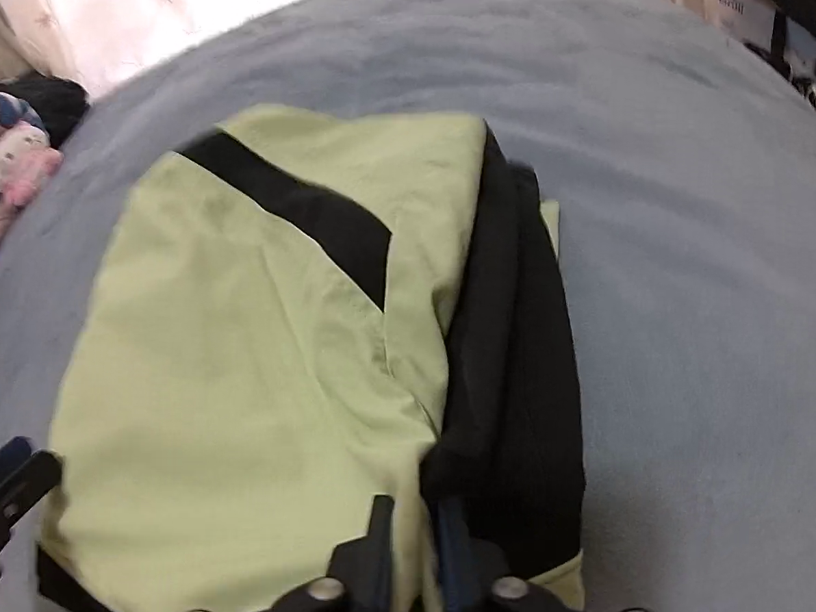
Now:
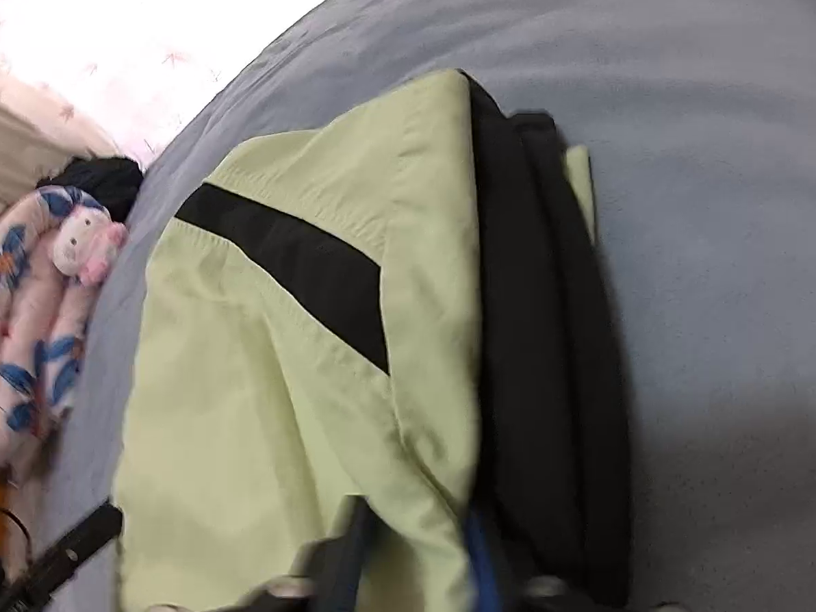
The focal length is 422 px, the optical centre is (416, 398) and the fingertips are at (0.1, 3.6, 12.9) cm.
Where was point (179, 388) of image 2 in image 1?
[163, 309]
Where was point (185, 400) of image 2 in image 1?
[168, 322]
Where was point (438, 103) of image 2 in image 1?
[465, 138]
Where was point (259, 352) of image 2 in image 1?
[261, 290]
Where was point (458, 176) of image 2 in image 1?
[468, 192]
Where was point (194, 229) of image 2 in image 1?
[201, 170]
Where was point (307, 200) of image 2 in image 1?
[332, 174]
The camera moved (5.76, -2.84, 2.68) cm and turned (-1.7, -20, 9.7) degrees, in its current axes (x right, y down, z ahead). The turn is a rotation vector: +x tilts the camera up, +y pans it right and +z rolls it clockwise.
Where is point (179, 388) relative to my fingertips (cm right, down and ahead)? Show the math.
Same point in image 1: (163, 309)
Lens distortion: large, but it mostly cancels out here
Without the rotation = (163, 309) rotated by (1.7, 20, -9.7) degrees = (323, 335)
Shift in x = 323 - 179 = 144 px
Pixels from centre = 323 - 416 = -93 px
Depth = (focal length × move right - pixels from centre × move ahead) / shift = (422 × 5.76 - (-93) × 2.68) / 144 = (2430.72 - (-249.24)) / 144 = 2679.96 / 144 = 18.6 cm
Right of the camera ≈ -11.8 cm
Down from the camera ≈ -0.5 cm
Offset = (right, down, depth) - fingertips = (-11.8, -0.5, 18.6) - (0.1, 3.6, 12.9) = (-11.9, -4.1, 5.7) cm
Between the fingers? no
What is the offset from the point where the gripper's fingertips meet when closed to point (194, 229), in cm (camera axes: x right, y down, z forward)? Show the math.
Same point in image 1: (201, 170)
Lens distortion: large, but it mostly cancels out here
Without the rotation = (201, 170) rotated by (1.7, 20, -9.7) degrees = (331, 205)
Shift in x = 331 - 194 = 137 px
Pixels from centre = 331 - 416 = -85 px
Depth = (focal length × move right - pixels from centre × move ahead) / shift = (422 × 5.76 - (-85) × 2.68) / 137 = (2430.72 - (-227.8)) / 137 = 2658.52 / 137 = 19.4 cm
Right of the camera ≈ -12.1 cm
Down from the camera ≈ -9.2 cm
Offset = (right, down, depth) - fingertips = (-12.1, -9.2, 19.4) - (0.1, 3.6, 12.9) = (-12.2, -12.8, 6.5) cm
Between the fingers? no
